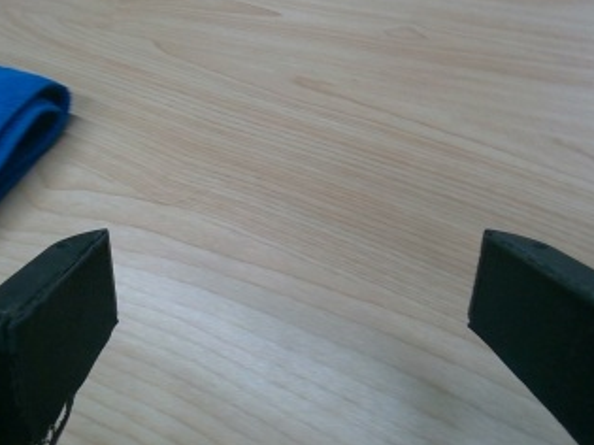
**is the surface at [187, 372] nearer to camera compared to the surface at [83, 368]
Reply YES or NO.**
NO

**please estimate depth for the surface at [378, 42]
Measure in meters.**
0.223

**how much farther is the surface at [206, 157] compared to the surface at [357, 247]
Measure in meters.**
0.028

**Range to the surface at [538, 276]? Measure in meters.**
0.077

